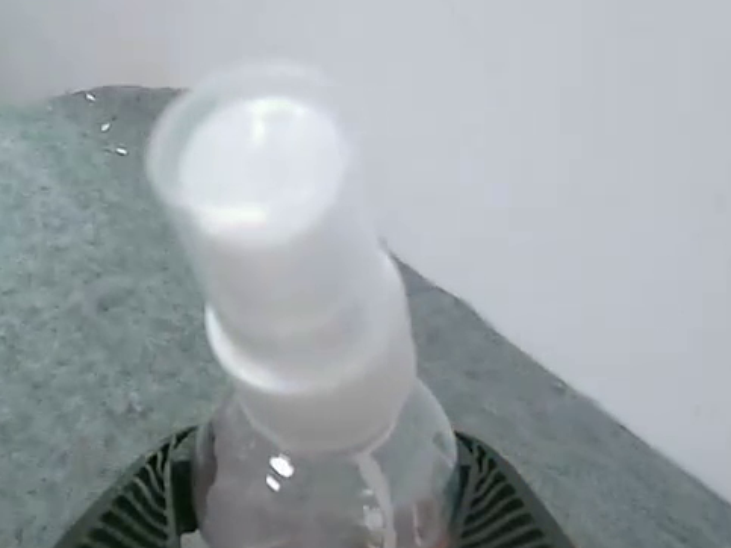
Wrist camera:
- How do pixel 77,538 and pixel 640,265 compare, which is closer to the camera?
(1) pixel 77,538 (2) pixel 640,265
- 1
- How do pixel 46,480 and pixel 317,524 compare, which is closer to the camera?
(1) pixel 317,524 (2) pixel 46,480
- 1
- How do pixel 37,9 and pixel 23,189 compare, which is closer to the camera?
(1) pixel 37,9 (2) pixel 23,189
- 2
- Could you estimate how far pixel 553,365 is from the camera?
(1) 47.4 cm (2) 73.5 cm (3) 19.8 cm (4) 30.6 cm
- 1
